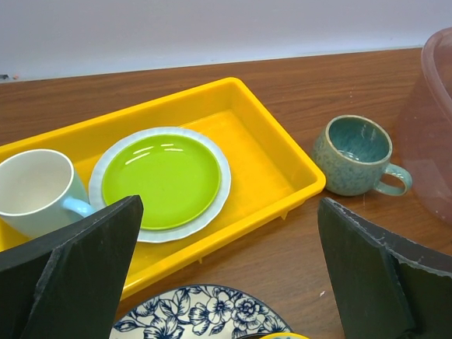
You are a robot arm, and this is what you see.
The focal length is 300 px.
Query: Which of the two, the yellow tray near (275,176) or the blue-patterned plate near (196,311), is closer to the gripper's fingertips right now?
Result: blue-patterned plate
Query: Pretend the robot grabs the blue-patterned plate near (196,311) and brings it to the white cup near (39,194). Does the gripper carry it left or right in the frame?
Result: left
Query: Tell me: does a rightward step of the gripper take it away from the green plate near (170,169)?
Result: Yes.
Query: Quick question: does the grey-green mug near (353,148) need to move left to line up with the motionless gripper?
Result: Yes.
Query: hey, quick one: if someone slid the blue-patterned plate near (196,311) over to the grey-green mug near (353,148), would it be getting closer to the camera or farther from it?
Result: farther
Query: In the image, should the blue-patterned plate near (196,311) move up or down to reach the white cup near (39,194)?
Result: up
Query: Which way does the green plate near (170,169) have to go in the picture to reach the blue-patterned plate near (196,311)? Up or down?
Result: down
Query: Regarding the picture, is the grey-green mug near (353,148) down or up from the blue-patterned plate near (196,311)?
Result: up
